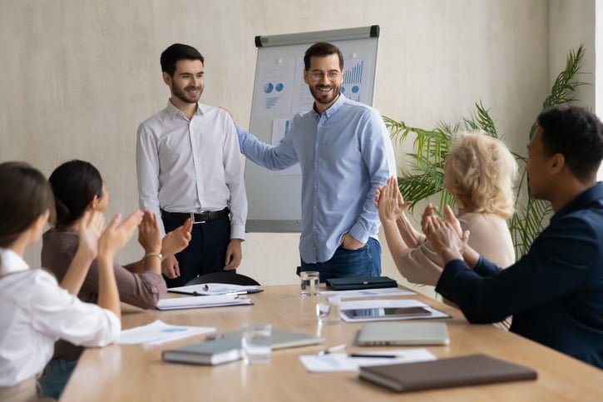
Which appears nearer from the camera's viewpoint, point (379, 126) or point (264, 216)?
point (379, 126)

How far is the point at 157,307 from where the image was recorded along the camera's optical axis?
9.41 feet

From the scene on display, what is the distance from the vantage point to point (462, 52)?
5996mm

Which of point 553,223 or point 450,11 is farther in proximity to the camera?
point 450,11

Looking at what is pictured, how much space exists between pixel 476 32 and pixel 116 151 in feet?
9.54

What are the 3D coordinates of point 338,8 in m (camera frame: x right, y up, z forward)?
(0.29, 1.47, 5.87)

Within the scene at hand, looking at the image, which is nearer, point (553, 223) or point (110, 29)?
point (553, 223)

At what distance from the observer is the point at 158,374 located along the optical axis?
1.82 metres

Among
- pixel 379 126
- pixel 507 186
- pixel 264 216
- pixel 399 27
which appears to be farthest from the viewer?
pixel 399 27

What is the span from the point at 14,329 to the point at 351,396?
37.1 inches

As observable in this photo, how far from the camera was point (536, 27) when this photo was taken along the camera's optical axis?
6023mm

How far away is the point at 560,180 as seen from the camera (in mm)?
2307

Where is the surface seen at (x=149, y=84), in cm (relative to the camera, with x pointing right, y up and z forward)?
(-113, 87, 572)

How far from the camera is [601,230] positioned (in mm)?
2129

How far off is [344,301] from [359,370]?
111cm

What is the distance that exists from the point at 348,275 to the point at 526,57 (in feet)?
9.51

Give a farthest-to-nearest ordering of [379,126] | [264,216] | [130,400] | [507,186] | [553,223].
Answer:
[264,216]
[379,126]
[507,186]
[553,223]
[130,400]

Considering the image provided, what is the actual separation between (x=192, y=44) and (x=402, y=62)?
1615 millimetres

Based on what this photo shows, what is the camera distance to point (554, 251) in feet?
6.92

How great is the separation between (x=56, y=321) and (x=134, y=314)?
80 centimetres

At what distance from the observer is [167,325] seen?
246 centimetres

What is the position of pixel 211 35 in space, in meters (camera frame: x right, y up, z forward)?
(-0.68, 1.24, 5.79)

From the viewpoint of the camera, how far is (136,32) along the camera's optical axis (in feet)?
18.7
